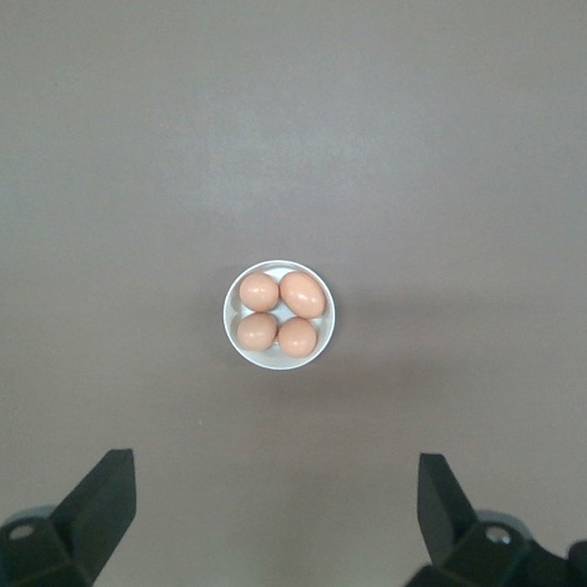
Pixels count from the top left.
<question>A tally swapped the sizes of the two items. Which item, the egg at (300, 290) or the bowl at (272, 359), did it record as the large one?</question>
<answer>the egg</answer>
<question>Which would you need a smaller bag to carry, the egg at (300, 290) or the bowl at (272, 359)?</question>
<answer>the egg</answer>
